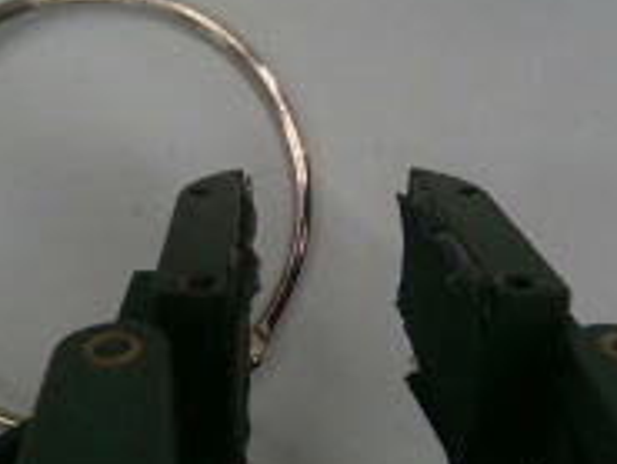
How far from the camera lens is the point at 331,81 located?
0.469 feet

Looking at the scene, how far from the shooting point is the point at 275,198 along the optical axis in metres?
0.14

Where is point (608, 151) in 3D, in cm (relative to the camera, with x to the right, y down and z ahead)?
(5.9, -1.6, 14.5)

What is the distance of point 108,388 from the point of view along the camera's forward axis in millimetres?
64

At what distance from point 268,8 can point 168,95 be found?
26 mm

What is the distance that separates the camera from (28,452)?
0.06 m

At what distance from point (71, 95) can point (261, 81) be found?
3.8 cm

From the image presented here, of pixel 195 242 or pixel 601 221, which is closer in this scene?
pixel 195 242

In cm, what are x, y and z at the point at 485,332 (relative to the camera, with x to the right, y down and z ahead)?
(1.8, 1.0, 7.6)

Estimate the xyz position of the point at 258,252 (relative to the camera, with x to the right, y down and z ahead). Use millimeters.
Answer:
(-10, 4, 145)

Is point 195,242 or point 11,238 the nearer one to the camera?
point 195,242

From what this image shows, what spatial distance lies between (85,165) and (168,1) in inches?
1.44

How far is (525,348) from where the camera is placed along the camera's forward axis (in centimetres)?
7.6

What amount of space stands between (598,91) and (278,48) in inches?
2.50

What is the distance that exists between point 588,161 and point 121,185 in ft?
0.30

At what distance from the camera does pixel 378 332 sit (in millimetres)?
147

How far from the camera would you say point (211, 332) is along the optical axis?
0.07 metres

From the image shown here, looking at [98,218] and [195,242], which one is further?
[98,218]

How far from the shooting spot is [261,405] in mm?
147

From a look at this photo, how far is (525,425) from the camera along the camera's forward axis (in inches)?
3.14

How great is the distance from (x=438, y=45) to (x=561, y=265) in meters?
0.05
